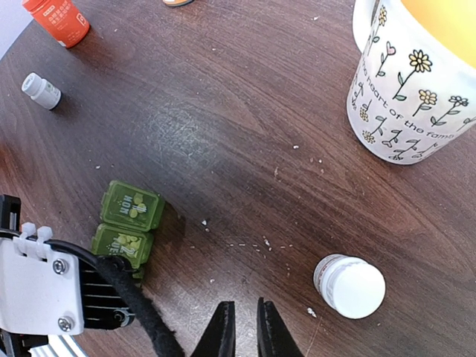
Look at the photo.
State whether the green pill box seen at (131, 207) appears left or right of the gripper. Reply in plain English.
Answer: From the hand's current position, the green pill box seen at (131, 207) is to the left.
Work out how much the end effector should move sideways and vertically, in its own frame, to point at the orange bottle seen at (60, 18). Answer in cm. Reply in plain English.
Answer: The sideways and vertical offset from the gripper's axis to the orange bottle seen at (60, 18) is 24.4 cm to the left and 18.9 cm up.
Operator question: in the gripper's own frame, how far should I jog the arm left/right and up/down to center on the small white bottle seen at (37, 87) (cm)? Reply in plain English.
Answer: The sideways and vertical offset from the gripper's axis to the small white bottle seen at (37, 87) is 24.2 cm to the left and 9.6 cm up.
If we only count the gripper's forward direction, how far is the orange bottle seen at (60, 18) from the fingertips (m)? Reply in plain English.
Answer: To be level with the orange bottle seen at (60, 18), the gripper must still advance 0.231 m.
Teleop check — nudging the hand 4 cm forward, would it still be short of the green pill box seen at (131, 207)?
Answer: Yes.
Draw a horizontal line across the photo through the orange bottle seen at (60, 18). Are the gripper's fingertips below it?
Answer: Yes.
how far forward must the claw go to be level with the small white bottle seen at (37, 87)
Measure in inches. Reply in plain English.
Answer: The along-axis distance from the fingertips to the small white bottle seen at (37, 87) works out to 6.9 in.
